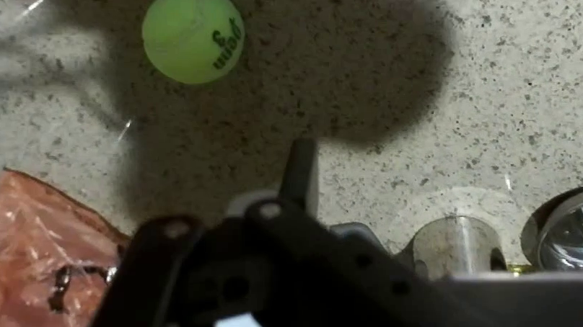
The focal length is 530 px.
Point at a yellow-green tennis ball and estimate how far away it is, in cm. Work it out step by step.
Position in the image: (193, 21)
Edges: (142, 34), (244, 34)
Size in pixels = 244 − 142 = 102 px
True size ≈ 6.5 cm
Distance from the camera = focal length × true size ÷ size in pixels = 530 × 6.5 ÷ 102 = 33.8 cm
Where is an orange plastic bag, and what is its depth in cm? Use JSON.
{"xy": [42, 246], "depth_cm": 47.0}
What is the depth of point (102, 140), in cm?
46.7
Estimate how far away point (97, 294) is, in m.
0.491
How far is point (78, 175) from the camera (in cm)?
49.0
